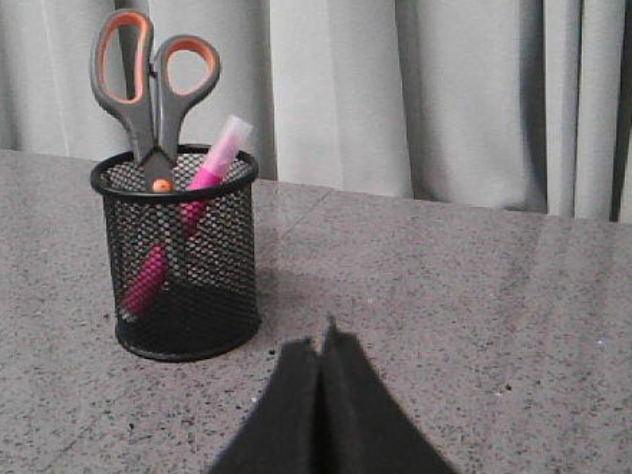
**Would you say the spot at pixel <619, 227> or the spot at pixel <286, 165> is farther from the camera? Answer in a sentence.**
I think the spot at pixel <286, 165>.

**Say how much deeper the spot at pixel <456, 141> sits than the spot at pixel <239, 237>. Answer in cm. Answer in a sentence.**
It's 24.5cm deeper.

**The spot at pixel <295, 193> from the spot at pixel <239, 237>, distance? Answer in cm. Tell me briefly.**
Close to 24.6cm.

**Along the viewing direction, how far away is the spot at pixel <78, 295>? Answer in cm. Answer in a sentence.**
The depth is 45.0cm.

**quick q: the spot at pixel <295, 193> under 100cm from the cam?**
Yes.

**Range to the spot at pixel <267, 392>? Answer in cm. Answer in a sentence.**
That's 9.4cm.

